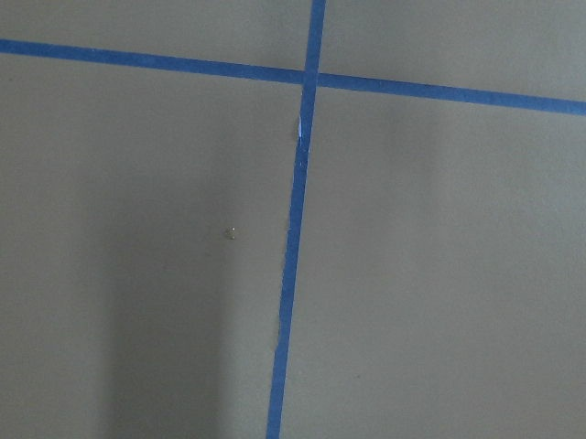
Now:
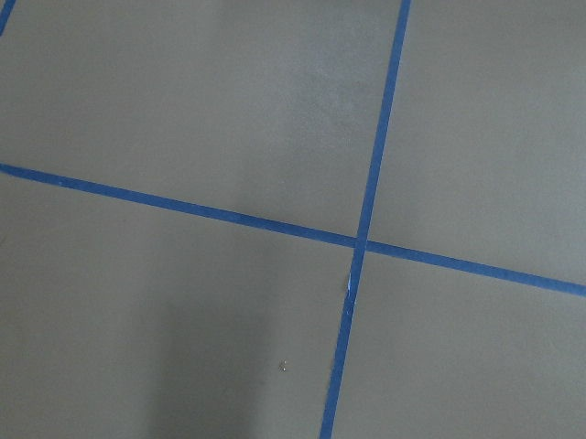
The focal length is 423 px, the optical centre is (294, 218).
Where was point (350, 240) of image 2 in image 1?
[297, 75]
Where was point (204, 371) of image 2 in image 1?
[139, 249]
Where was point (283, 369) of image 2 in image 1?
[231, 237]
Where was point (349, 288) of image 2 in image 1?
[300, 135]
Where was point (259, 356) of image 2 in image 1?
[201, 225]
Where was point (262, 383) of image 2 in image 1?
[208, 255]
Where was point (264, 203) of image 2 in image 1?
[183, 39]
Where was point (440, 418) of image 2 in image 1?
[417, 271]
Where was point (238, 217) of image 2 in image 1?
[153, 60]
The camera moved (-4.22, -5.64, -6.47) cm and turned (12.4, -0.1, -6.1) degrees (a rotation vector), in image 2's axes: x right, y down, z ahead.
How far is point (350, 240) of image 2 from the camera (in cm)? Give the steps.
Same point in image 1: (297, 75)
Lens distortion: small
With the camera's turn undone = (297, 75) rotated by (-12.4, 0.1, 6.1) degrees = (307, 172)
Disparity in y = 172 - 240 = -68 px
Pixels from centre = 172 - 218 = -46 px
Depth = (focal length · move down - pixels from centre · move ahead) / disparity = (423 · (-5.64) - (-46) · (-6.47)) / (-68) = (-2385.72 - 297.62) / (-68) = -2683.34 / (-68) = 39.5 cm
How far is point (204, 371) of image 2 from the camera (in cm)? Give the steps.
Same point in image 1: (139, 249)
Lens distortion: small
With the camera's turn undone = (139, 249) rotated by (-12.4, 0.1, 6.1) degrees = (127, 326)
Disparity in x = 127 - 204 = -77 px
Pixels from centre = 127 - 294 = -167 px
Depth = (focal length · move right - pixels from centre · move ahead) / disparity = (423 · (-4.22) - (-167) · (-6.47)) / (-77) = (-1785.06 - 1080.49) / (-77) = -2865.55 / (-77) = 37.2 cm
